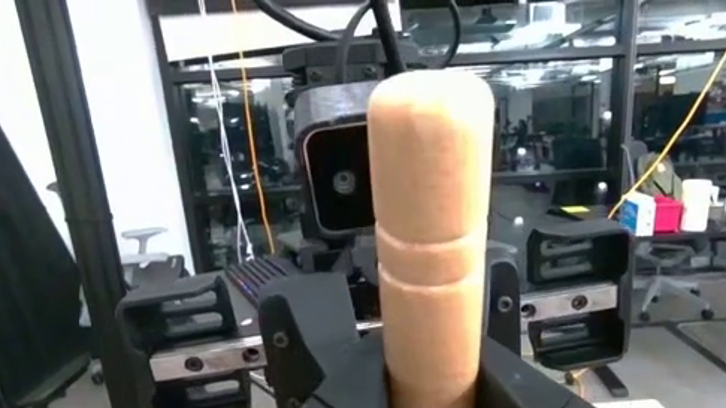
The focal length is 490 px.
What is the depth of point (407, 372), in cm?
8.1
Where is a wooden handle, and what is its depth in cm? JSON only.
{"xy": [429, 105], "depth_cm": 6.0}
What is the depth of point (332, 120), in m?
0.162
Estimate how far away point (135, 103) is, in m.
3.277
